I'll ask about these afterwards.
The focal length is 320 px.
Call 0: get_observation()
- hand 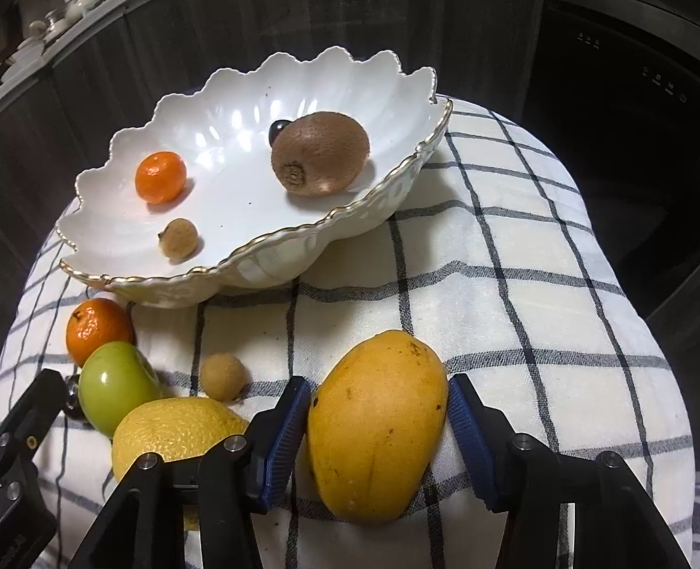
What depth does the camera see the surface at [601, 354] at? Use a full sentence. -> From the viewpoint of this photo, the surface at [601, 354] is 12.8 cm away.
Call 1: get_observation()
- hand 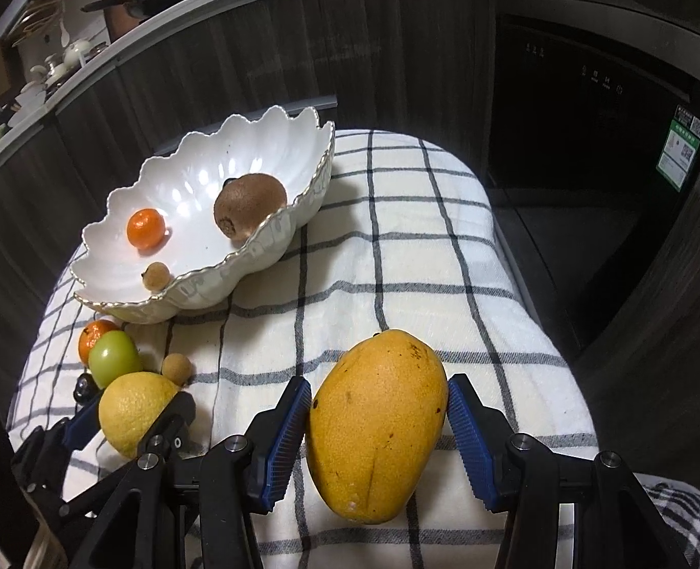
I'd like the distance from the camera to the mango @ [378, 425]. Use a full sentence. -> The mango @ [378, 425] appears at a camera distance of 9.5 cm.
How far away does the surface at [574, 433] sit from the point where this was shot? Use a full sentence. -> The surface at [574, 433] sits 12.8 cm from the camera.
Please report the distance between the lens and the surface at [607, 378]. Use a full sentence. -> The distance between the camera and the surface at [607, 378] comes out to 33.9 cm.
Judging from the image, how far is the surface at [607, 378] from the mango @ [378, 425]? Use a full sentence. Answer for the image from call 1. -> Measured point to point, the surface at [607, 378] and the mango @ [378, 425] are 45.5 cm apart.
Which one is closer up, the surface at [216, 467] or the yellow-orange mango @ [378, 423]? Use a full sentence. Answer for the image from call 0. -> For the surface at [216, 467] versus the yellow-orange mango @ [378, 423], closer to the camera is the surface at [216, 467].
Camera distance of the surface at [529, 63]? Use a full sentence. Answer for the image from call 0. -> From the lens, the surface at [529, 63] is about 53.3 cm away.
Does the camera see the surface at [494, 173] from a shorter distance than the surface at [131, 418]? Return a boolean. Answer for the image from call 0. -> False
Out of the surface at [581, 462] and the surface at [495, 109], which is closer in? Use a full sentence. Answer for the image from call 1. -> Weighing the surface at [581, 462] against the surface at [495, 109] for camera distance, the nearer is the surface at [581, 462].
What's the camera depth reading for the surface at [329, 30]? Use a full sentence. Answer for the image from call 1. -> The distance between the camera and the surface at [329, 30] comes out to 57.1 cm.
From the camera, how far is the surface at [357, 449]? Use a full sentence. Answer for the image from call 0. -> The depth of the surface at [357, 449] is 9.1 cm.
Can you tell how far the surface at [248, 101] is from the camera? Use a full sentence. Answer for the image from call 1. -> Looking through the camera, the surface at [248, 101] is about 71.4 cm away.
